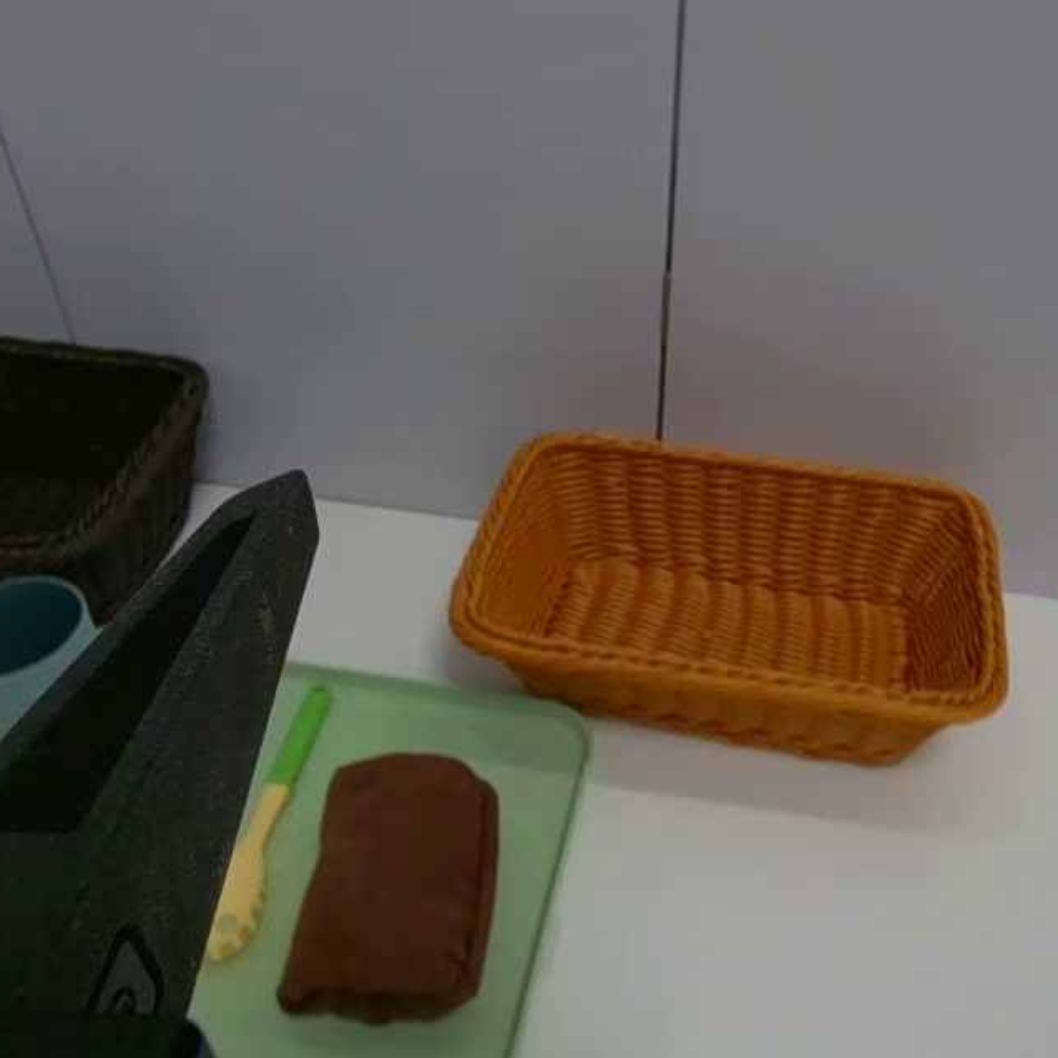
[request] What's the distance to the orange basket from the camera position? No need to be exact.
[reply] 696 mm
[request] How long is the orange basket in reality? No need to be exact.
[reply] 295 mm
